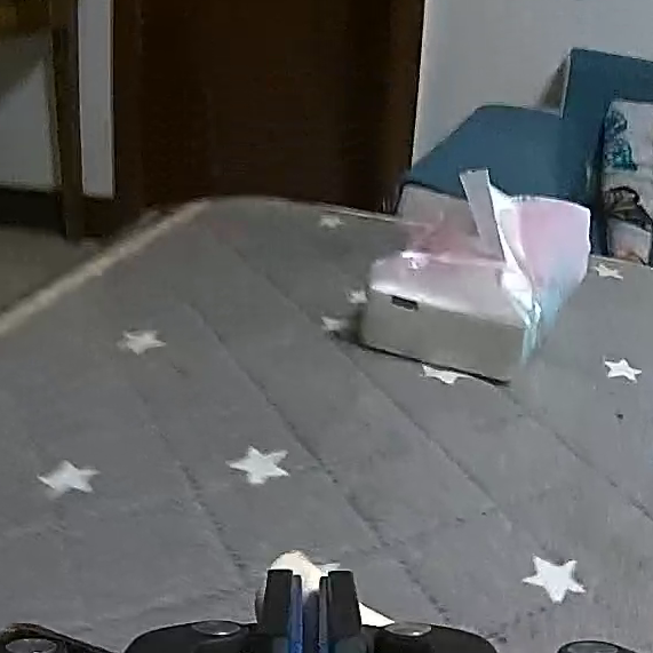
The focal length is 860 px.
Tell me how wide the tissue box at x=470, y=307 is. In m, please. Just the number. 0.089
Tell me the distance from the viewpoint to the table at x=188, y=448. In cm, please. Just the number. 35.1
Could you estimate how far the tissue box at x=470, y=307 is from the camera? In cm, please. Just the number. 40.4
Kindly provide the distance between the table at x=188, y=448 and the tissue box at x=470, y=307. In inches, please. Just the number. 6.0
